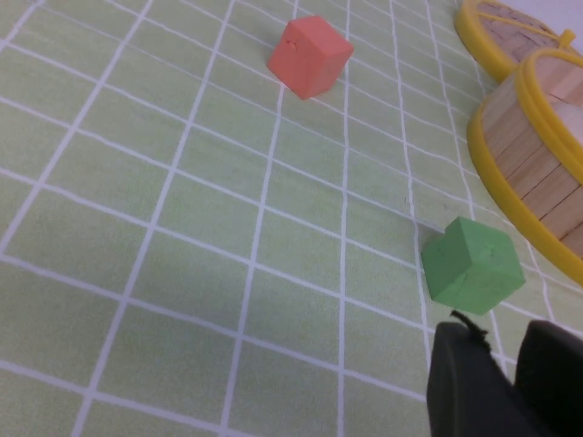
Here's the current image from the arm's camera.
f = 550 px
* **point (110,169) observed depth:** 246 millimeters
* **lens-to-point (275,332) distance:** 230 millimeters
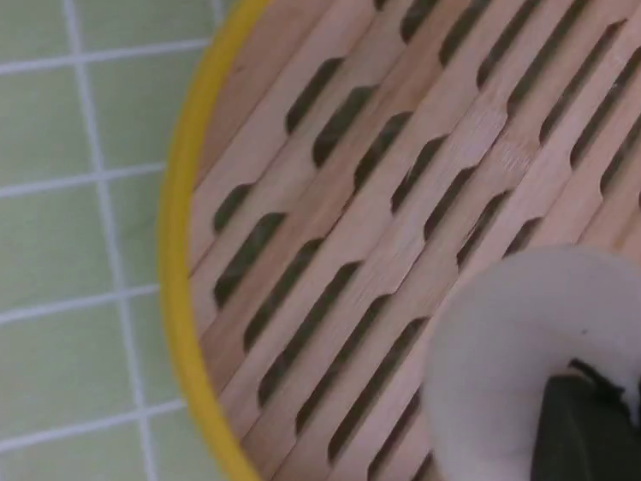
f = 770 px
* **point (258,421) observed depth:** 229 millimeters
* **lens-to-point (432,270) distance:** 242 millimeters
